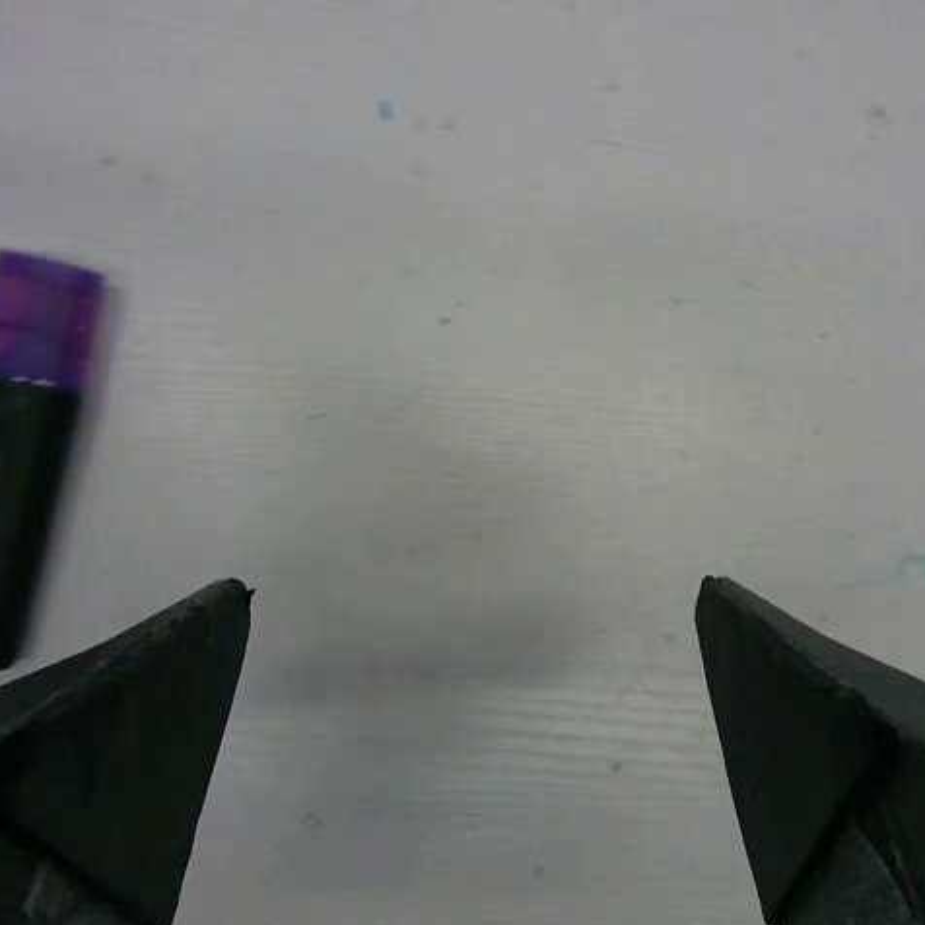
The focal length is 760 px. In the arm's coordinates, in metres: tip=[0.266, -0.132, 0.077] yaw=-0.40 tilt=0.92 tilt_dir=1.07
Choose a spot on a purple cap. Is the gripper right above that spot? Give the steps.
Purple cap: pixel (35, 331)
Where the gripper would land: (462, 574)
Gap right in the image: about -0.110 m
Gap up in the image: about 0.062 m
Image right, in the arm's axes = (cos(yaw), sin(yaw)) = (cos(-0.40), sin(-0.40)) = (0.921, -0.389)
Image up, in the arm's axes = (-sin(yaw), cos(yaw)) = (0.389, 0.921)
Move = gap right * image right + gap up * image up = -0.110 * (0.921, -0.389) + 0.062 * (0.389, 0.921) = (-0.077, 0.100) m
New position = tip + move = (0.266, -0.132) + (-0.077, 0.100) = (0.189, -0.032) m
Distance to move = sqrt((-0.077)^2 + 0.100^2) = 0.126 m
Lined up (within 0.02 m)? 0.126 >= 0.02, so no
